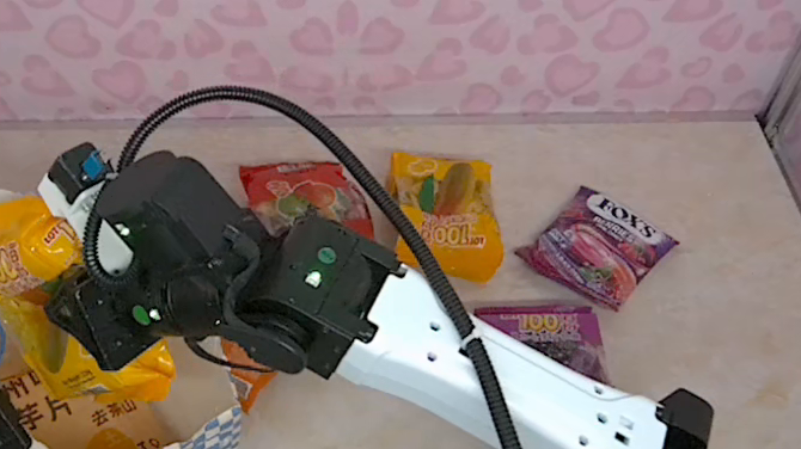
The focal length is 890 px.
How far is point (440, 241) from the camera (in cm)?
101.5
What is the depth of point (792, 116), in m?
1.24
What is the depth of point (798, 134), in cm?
123.5
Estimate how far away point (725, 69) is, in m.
1.22
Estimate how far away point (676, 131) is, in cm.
122.5
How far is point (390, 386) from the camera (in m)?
0.52
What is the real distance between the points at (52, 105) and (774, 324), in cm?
95.4
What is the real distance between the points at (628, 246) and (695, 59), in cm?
31.6
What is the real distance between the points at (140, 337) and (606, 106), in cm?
86.9
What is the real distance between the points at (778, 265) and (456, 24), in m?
0.49
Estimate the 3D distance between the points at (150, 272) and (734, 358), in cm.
75.1
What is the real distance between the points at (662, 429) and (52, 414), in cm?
58.8
